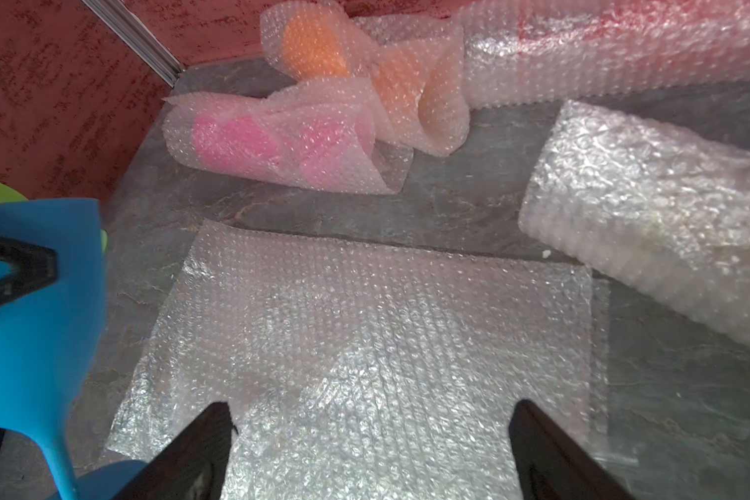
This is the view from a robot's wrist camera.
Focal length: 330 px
Q: Need to move the gripper away from the pink roll at (255, 150) — which way sideways should it go?
A: right
Q: Image-space vertical direction needed to move the pink roll at (255, 150) onto the yellowish roll at (694, 262): up or down?
A: down
Q: If the robot picked up the yellowish roll at (694, 262), would it need to carry it left or right to reach the pink roll at (255, 150)?
A: left
Q: compared to the yellowish roll at (694, 262), is the pink roll at (255, 150) farther from or closer to the camera?
A: farther
